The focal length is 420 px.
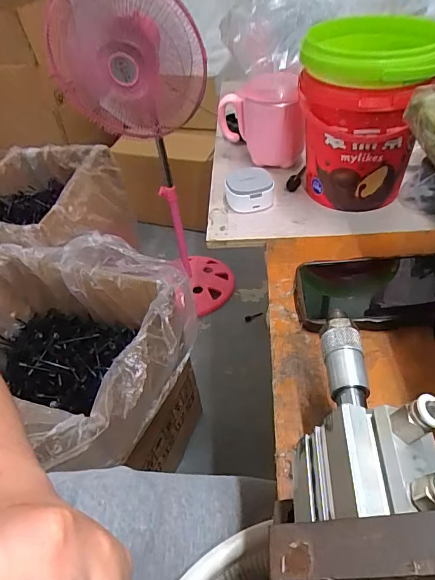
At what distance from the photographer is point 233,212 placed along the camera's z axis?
48.4 cm

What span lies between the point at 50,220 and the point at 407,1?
865mm

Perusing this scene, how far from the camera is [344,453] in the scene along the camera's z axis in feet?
0.56

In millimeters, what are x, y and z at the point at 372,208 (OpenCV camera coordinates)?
(172, -89, 463)

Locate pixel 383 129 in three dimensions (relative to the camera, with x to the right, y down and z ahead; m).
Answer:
(0.155, -0.147, 0.393)

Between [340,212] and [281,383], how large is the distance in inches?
9.52

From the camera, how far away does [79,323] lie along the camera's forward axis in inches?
37.70

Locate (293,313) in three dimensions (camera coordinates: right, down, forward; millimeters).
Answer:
(66, 21, 357)

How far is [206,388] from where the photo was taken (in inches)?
44.03

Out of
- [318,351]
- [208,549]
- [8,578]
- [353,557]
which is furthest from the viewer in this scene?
[208,549]

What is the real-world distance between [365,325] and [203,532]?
0.26 metres

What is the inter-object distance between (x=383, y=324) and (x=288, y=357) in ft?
0.27

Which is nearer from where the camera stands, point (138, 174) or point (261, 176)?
point (261, 176)

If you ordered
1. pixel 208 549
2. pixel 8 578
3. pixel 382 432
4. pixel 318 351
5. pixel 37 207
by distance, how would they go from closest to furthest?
pixel 8 578 < pixel 382 432 < pixel 318 351 < pixel 208 549 < pixel 37 207

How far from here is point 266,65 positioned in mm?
525

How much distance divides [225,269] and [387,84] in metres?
1.10

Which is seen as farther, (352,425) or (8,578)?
(352,425)

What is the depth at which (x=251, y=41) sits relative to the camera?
0.61 m

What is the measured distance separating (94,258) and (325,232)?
0.55 meters

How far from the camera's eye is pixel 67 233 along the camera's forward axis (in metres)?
1.10

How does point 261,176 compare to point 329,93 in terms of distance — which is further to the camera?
point 261,176

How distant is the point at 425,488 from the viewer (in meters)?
0.15

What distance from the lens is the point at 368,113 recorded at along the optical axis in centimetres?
38.3
